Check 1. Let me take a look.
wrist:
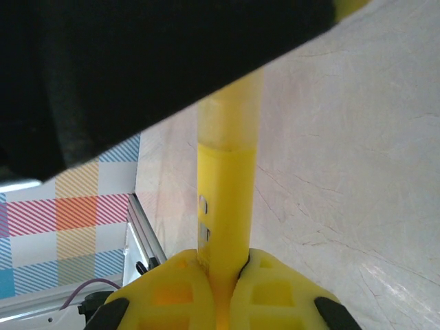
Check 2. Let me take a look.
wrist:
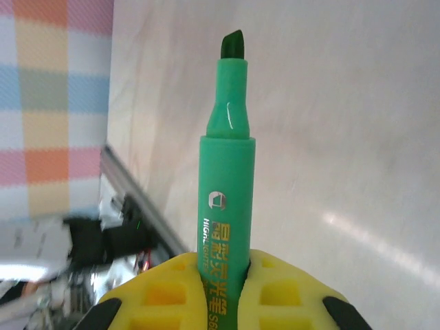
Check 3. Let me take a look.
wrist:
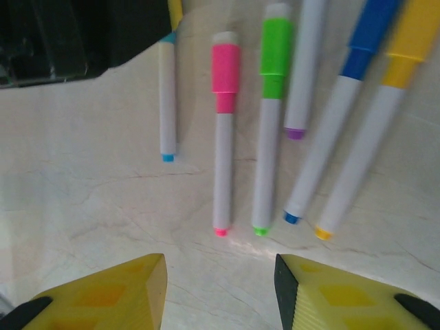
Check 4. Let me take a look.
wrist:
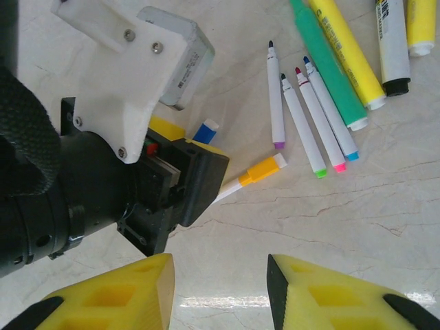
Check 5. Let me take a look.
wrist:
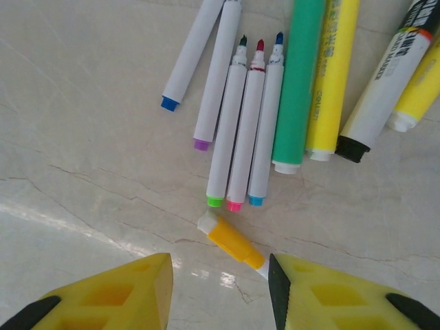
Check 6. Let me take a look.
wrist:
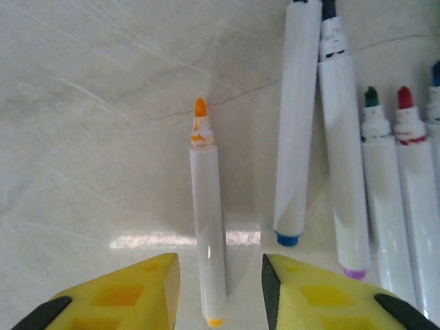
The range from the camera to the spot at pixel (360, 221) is 88 millimetres.
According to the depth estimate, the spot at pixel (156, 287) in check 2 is 68 millimetres from the camera.
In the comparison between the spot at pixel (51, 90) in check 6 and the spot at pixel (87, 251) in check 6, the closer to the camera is the spot at pixel (51, 90) in check 6.
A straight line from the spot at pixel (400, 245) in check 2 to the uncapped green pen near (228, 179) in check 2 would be 147 millimetres long.
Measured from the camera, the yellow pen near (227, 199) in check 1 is 70 millimetres away.
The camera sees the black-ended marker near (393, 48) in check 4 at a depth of 181 millimetres.
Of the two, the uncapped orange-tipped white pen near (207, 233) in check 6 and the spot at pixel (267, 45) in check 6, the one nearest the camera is the spot at pixel (267, 45) in check 6.
